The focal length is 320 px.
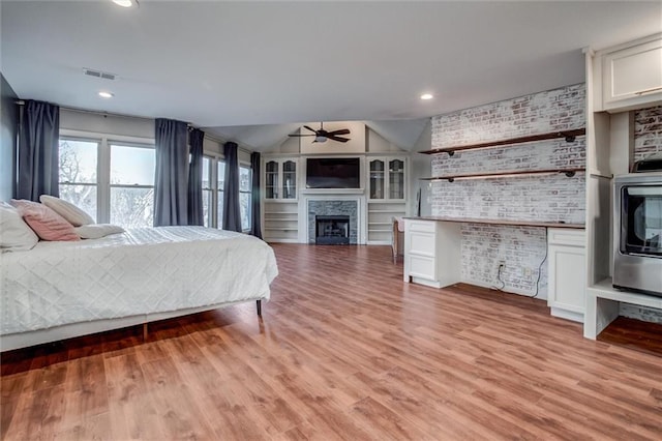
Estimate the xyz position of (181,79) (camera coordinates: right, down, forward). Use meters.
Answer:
(-1.51, -1.43, 3.22)

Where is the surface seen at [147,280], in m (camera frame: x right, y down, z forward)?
(-1.36, 0.44, 2.36)

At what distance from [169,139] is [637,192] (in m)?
5.55

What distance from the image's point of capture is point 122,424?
1504 mm

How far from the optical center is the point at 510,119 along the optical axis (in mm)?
3801

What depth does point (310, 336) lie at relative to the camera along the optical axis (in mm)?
2527

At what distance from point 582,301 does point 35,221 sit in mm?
4412

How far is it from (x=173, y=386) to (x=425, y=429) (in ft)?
4.57

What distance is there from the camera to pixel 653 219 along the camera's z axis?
7.52 ft

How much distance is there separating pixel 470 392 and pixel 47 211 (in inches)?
126

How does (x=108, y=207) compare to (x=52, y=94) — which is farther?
(x=108, y=207)

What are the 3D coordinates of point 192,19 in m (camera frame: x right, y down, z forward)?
(-0.93, -1.35, 2.13)

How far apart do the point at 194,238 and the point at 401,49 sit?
7.67 feet

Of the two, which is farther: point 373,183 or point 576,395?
point 373,183

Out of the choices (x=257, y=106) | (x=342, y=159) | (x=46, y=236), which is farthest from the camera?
(x=342, y=159)

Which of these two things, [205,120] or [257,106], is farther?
[205,120]

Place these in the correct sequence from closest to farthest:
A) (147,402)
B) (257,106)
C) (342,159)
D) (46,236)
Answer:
(147,402)
(46,236)
(257,106)
(342,159)

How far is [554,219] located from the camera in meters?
3.44

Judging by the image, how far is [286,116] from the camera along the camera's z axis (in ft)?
15.1

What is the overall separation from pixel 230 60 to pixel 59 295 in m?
2.19

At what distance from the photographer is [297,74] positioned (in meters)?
3.06

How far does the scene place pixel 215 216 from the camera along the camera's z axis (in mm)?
6496

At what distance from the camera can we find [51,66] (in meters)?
2.93
